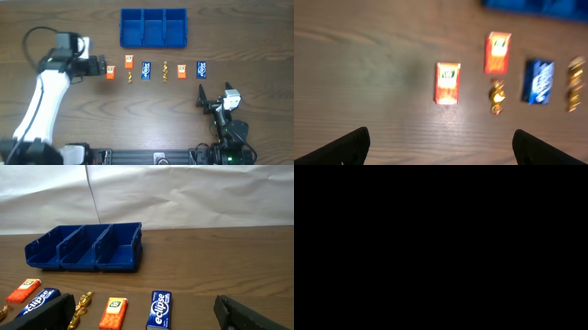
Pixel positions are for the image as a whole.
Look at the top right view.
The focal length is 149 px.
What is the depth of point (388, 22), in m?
0.22
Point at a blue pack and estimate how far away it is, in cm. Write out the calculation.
Position in the image: (539, 82)
Edge pixels: (535, 103), (540, 59)
Apparent size = √((540 - 535)² + (103 - 59)²) = 44 px
True size ≈ 7.2 cm
Depth = focal length × true size / apparent size = 149 × 7.2 / 44 = 24.4 cm
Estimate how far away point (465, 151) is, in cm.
25.4
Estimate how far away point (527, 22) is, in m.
0.26
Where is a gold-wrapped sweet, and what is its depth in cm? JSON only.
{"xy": [497, 95], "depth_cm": 25.0}
